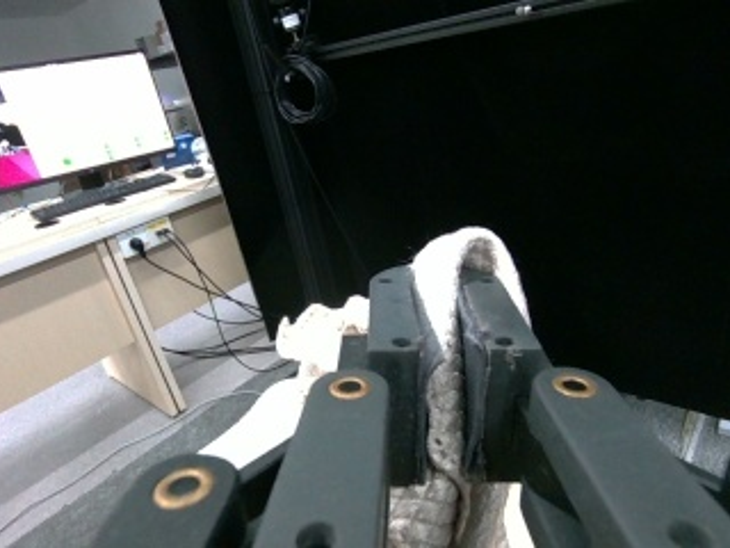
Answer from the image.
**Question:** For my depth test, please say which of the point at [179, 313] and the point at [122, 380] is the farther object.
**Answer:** point at [122, 380]

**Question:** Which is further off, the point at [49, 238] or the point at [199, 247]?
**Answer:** point at [199, 247]

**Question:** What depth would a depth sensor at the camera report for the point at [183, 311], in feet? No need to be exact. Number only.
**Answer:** 6

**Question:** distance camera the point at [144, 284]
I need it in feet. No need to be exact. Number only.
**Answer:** 5

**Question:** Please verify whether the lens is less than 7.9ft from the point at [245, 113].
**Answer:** Yes

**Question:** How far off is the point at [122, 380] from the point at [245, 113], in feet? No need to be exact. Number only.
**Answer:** 4

